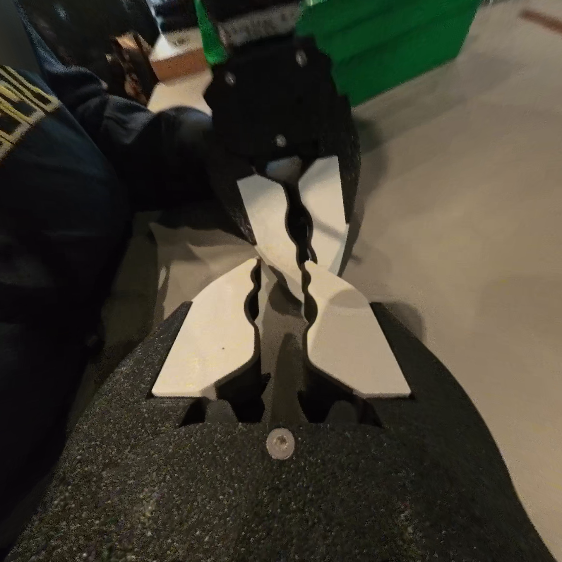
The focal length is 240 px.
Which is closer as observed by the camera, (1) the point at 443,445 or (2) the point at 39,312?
(1) the point at 443,445

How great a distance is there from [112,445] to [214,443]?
23 millimetres

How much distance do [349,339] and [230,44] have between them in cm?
14.9

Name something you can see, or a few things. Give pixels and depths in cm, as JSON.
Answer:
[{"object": "beige table", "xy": [456, 212], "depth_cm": 19.0}, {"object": "light wooden-edged board", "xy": [179, 57], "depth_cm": 44.9}]

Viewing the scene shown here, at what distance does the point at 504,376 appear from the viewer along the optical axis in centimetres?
13.1

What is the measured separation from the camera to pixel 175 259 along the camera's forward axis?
0.735 feet

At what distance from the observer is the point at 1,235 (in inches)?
4.76

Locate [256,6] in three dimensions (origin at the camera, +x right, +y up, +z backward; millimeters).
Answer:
(-9, 96, -82)

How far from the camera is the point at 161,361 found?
0.230ft

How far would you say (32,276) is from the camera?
0.131m

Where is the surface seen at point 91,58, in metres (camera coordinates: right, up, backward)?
(-1.424, 1.669, -1.772)

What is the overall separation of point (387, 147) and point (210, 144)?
0.641ft

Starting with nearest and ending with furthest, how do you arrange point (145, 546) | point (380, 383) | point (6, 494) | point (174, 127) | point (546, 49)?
point (145, 546) → point (380, 383) → point (6, 494) → point (174, 127) → point (546, 49)

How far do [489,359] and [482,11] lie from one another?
542mm

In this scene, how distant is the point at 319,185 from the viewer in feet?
0.472

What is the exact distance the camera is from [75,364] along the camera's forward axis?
0.530 ft

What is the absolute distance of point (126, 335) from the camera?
191 mm

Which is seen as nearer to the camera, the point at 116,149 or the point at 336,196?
the point at 336,196
